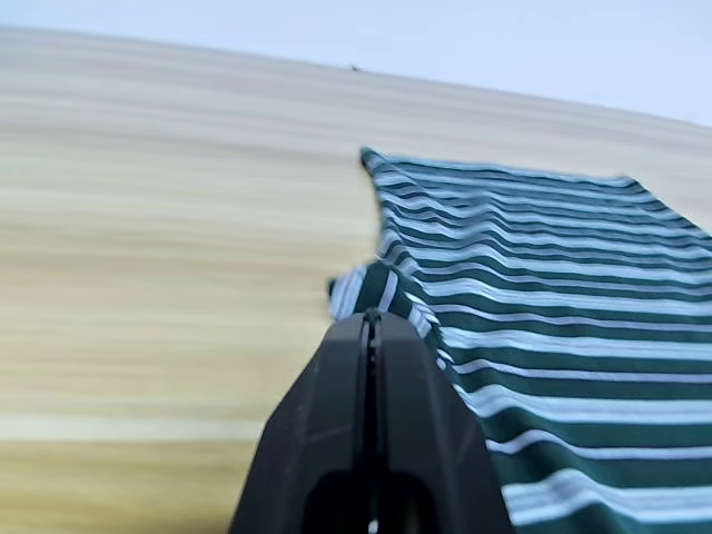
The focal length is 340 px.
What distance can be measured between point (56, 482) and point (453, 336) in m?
0.159

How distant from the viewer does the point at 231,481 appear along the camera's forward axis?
0.357ft

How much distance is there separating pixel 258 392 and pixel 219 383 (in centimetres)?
1.6

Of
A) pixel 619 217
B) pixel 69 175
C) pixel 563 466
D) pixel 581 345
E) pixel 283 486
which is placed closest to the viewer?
pixel 283 486

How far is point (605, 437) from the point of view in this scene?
13.8 centimetres

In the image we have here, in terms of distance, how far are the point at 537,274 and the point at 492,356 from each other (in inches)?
3.54

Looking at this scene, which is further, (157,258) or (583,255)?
(583,255)

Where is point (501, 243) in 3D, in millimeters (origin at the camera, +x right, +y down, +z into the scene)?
(101, -33, 243)

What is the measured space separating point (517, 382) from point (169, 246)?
0.199m

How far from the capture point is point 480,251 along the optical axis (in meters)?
0.227

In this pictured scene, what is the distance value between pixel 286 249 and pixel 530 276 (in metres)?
0.158

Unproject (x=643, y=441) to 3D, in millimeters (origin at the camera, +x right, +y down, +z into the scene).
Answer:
(117, 63, 139)

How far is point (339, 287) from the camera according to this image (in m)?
0.180

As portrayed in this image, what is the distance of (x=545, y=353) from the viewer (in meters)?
0.169

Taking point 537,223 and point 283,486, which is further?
point 537,223

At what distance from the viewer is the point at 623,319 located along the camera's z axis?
19.8 centimetres

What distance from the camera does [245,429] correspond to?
0.122m

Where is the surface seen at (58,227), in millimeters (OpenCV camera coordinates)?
(-175, -35, 194)

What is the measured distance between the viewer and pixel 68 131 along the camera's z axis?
0.300 meters

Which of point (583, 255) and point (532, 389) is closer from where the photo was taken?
point (532, 389)

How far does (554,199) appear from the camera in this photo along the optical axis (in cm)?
32.9

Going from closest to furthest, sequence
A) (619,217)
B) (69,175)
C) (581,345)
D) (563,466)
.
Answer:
(563,466), (581,345), (69,175), (619,217)

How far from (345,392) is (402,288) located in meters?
0.121
